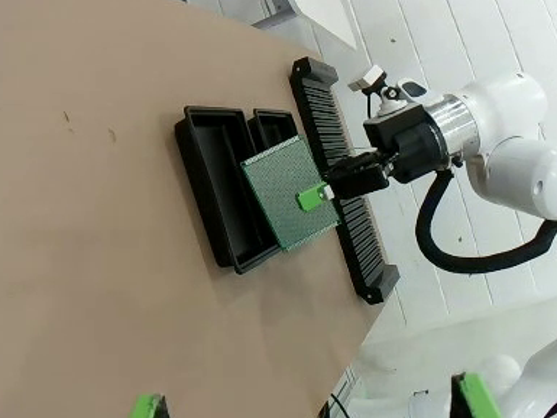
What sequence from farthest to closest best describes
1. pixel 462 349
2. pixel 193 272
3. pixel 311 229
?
1. pixel 462 349
2. pixel 311 229
3. pixel 193 272

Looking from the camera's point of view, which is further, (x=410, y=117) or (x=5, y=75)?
(x=410, y=117)

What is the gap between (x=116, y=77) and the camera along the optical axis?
1.637ft

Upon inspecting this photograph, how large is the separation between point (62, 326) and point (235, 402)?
0.230 m

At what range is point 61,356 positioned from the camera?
34.9cm

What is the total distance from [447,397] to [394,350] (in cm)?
114.5

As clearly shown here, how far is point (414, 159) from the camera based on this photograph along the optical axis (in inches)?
23.16

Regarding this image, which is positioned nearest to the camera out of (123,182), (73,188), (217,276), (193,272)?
(73,188)

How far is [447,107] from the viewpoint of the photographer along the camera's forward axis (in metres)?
0.600

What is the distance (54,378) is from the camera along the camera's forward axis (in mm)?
336

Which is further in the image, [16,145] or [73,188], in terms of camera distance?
[73,188]

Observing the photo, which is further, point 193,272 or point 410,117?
point 410,117

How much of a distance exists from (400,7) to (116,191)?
6.267ft

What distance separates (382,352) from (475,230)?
66.4cm

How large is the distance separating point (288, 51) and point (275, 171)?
0.490 meters

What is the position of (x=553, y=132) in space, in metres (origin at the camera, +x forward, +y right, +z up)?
(1.855, 1.076, 0.315)

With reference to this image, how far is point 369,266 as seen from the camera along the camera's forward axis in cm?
100.2

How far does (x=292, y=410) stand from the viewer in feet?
2.042

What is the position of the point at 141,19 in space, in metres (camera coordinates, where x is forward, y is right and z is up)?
(0.562, -0.160, 0.217)

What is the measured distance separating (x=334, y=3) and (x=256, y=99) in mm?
929

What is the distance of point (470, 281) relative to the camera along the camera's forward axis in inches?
79.33

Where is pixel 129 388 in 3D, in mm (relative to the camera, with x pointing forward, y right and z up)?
(398, -124, -144)

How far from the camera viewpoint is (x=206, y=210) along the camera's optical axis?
0.569 m
